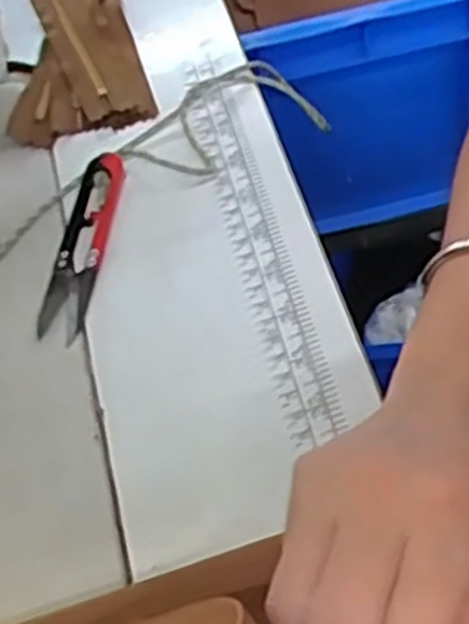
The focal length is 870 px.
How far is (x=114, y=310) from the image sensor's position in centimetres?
39.6

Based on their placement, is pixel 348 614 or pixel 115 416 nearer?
pixel 348 614

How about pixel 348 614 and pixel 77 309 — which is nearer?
pixel 348 614

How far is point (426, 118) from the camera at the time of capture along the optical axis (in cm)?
67.9

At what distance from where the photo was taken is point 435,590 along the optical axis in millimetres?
230

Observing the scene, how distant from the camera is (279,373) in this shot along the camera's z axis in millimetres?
360

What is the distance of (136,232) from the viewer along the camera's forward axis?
1.383 ft

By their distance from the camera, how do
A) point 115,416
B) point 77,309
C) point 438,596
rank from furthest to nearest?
1. point 77,309
2. point 115,416
3. point 438,596

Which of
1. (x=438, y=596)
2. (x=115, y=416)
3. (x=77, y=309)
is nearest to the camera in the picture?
(x=438, y=596)

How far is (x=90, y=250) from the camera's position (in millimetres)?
416

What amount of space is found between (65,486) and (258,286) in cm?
11.9

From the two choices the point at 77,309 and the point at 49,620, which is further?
the point at 77,309

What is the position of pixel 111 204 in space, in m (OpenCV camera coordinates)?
(-0.057, -0.049, 0.435)

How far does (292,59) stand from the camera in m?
0.62

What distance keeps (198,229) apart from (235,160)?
4.7 cm

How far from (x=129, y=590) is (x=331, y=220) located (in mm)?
484

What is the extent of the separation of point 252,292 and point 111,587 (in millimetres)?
142

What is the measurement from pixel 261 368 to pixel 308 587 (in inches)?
5.28

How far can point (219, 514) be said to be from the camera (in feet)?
1.07

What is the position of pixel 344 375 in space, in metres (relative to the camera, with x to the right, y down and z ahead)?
(0.045, 0.026, 0.352)

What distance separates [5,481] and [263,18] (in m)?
0.43

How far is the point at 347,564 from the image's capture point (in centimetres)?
23.6

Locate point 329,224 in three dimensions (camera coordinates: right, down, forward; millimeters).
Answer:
(82, -72, 745)
